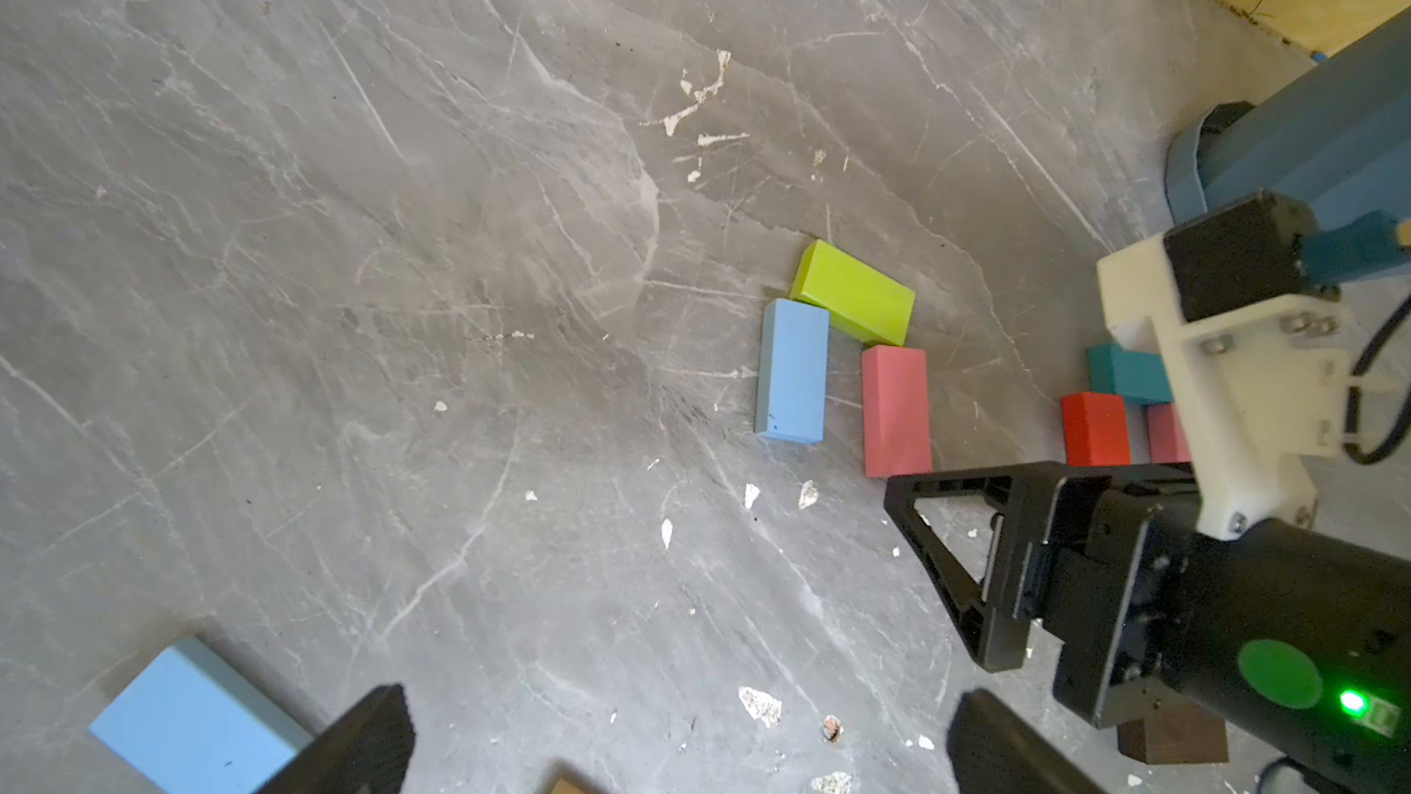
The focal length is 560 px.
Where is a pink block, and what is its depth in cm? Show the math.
Pixel: (894, 366)
Endpoints: (863, 411), (929, 409)
Apparent size = sqrt((929 - 863)^2 + (411 - 409)^2) = 66 px
Actual size: about 3.3 cm
Depth = focal length * actual size / apparent size = 560 * 3.3 / 66 = 28.0 cm
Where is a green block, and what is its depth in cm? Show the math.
Pixel: (840, 283)
Endpoints: (799, 266), (907, 327)
Apparent size = sqrt((907 - 799)^2 + (327 - 266)^2) = 124 px
Actual size: about 6.3 cm
Depth = focal length * actual size / apparent size = 560 * 6.3 / 124 = 28.5 cm
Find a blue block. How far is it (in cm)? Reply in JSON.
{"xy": [193, 725], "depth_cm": 17.7}
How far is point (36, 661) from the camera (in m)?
0.180
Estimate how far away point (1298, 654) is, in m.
0.123
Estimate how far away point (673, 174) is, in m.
0.275
